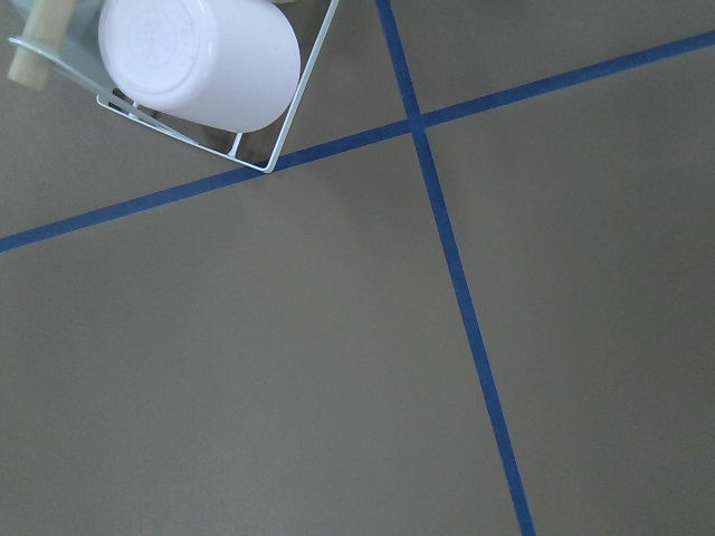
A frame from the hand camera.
> Estimate, in the real 3D scene, the distance from the spot at pixel (671, 510) to the spot at pixel (36, 99). Answer in centimeters. Round it. Say it as you would aloud.
fifty-six centimetres
> From this vantage point, how far off is the spot at pixel (652, 340), in centimeters? Round it. Say it as you would aloud.
thirty-seven centimetres
> Depth of the spot at pixel (36, 99) from the viewer, in centimeters? Round it. Say it as you would aloud.
thirty-eight centimetres
